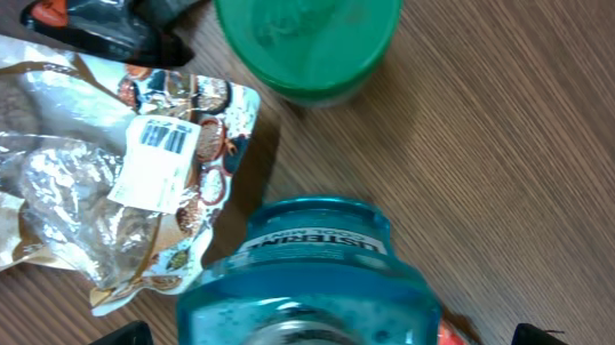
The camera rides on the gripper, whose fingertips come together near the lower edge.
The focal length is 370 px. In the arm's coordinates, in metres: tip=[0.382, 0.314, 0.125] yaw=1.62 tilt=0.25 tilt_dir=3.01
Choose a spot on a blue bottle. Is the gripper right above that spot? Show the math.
Blue bottle: pixel (316, 269)
Going straight down, the gripper lands at: (322, 220)
Gap right in the image ≈ -0.003 m
Gap up in the image ≈ 0.016 m (measured parallel to the ground, though from here the point appears below the landing spot)
Image right, in the arm's axes = (cos(yaw), sin(yaw)) = (cos(1.62), sin(1.62)) = (-0.049, 0.999)
Image up, in the arm's axes = (-sin(yaw), cos(yaw)) = (-0.999, -0.049)
Move = gap right × image right + gap up × image up = -0.003 × (-0.049, 0.999) + 0.016 × (-0.999, -0.049) = (-0.016, -0.004) m
Goal = tip + move = (0.382, 0.314) + (-0.016, -0.004) = (0.366, 0.310) m
Length of the move = √((-0.016)² + (-0.004)²) = 0.016 m
Lined up (within 0.02 m)? 0.016 < 0.02, so yes
